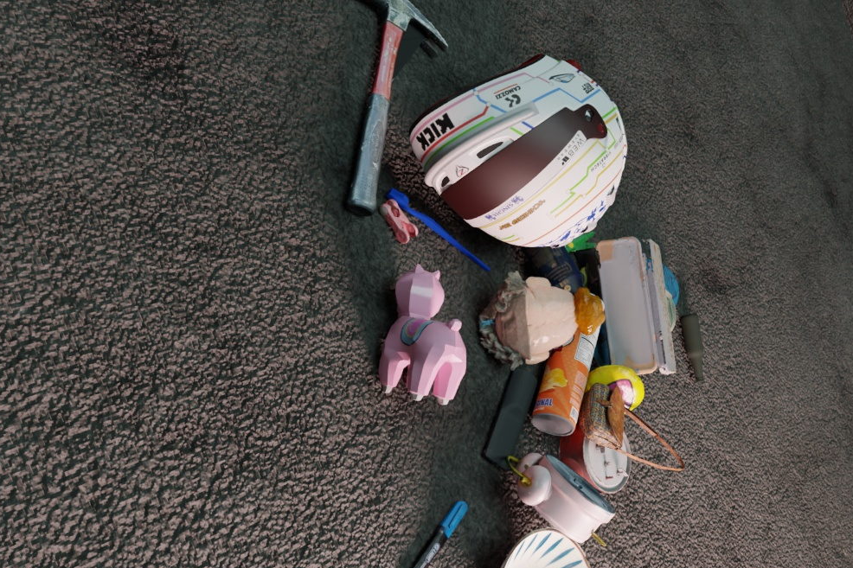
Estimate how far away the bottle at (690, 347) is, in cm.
143.8
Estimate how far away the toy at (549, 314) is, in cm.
108.3
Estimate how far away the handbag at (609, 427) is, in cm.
114.4
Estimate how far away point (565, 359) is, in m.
1.119
